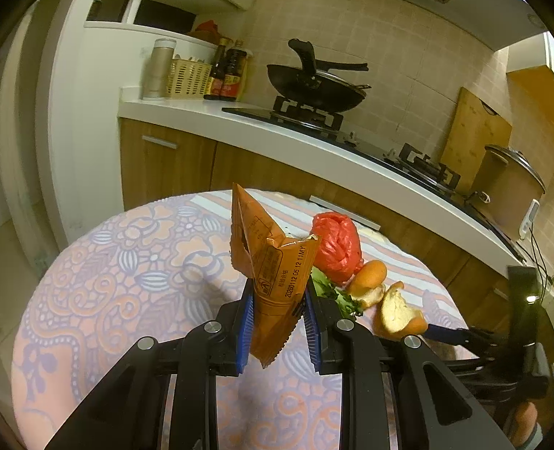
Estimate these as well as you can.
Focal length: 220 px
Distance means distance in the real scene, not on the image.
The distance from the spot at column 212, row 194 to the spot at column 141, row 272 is 177 millimetres.
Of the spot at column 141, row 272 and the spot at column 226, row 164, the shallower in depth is the spot at column 141, row 272.
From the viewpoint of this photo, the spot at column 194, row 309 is 182 millimetres away.
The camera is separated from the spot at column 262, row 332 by 110 millimetres.
